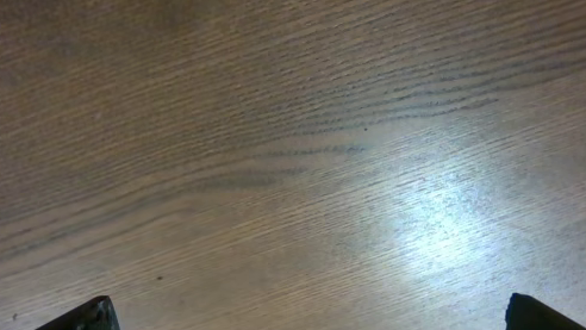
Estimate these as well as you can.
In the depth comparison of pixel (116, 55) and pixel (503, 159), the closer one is pixel (116, 55).
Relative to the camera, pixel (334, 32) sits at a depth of 18.4cm.
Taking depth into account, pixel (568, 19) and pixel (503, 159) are 7.8cm apart.
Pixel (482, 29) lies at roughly 19.2cm from the camera.
